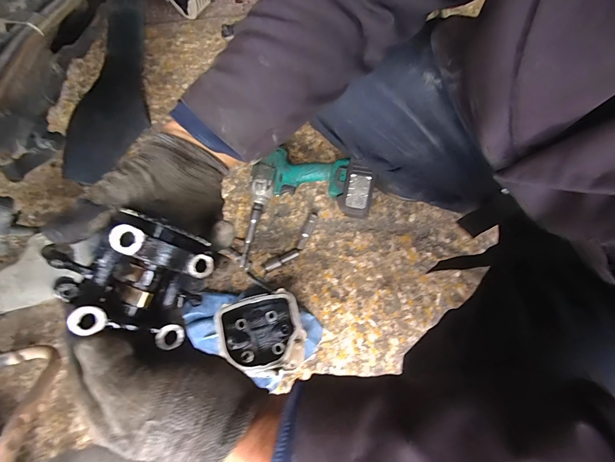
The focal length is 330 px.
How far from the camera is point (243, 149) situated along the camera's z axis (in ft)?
0.947

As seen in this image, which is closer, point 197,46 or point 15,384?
point 15,384

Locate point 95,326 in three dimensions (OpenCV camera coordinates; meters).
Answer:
(-0.130, 0.059, 0.204)

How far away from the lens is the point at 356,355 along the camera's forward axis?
0.595 m

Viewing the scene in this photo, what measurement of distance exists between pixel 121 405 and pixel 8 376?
65.4cm

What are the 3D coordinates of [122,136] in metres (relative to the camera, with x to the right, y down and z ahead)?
(-0.417, -0.214, 0.748)

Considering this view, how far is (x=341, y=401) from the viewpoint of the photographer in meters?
0.205

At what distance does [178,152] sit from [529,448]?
29.4 centimetres

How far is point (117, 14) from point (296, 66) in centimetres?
82.5

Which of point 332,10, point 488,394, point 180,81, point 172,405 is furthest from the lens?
point 180,81

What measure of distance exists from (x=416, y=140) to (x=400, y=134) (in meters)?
0.020

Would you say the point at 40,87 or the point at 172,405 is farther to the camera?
the point at 40,87

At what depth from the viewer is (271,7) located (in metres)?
0.270

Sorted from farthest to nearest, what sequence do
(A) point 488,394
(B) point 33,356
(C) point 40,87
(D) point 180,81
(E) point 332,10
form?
(D) point 180,81, (B) point 33,356, (C) point 40,87, (E) point 332,10, (A) point 488,394

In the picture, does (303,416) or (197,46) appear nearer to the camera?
(303,416)

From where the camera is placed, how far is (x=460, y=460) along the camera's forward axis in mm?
171

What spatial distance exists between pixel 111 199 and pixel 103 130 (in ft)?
2.074

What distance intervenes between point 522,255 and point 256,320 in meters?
0.414

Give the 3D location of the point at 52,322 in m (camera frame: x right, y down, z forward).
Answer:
(-0.490, 0.176, 0.637)

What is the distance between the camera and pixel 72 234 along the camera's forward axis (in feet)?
0.675

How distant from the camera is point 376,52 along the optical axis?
308mm

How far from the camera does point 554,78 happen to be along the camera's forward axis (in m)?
0.163

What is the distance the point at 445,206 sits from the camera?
0.578m
